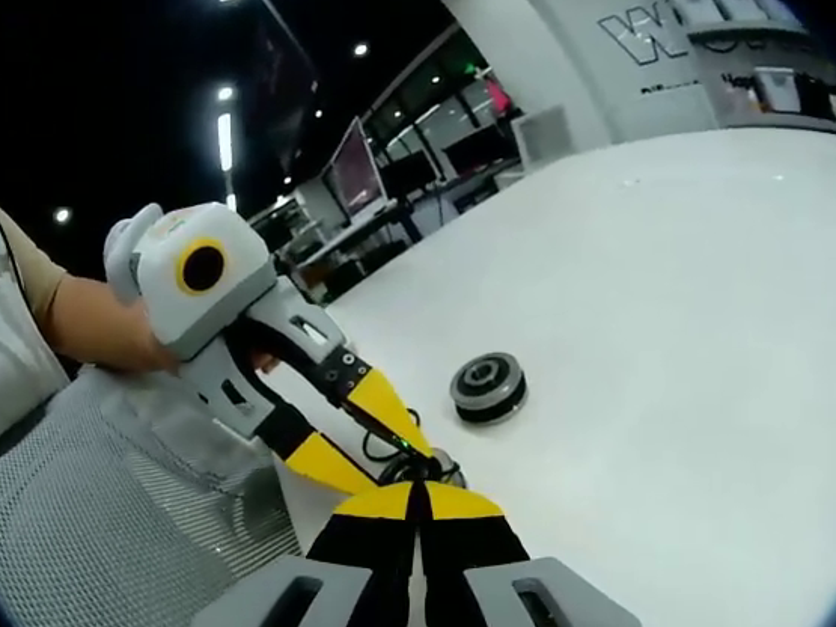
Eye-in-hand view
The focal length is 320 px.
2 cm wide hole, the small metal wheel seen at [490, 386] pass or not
no

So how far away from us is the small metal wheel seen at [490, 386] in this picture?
6.4 in from the camera.

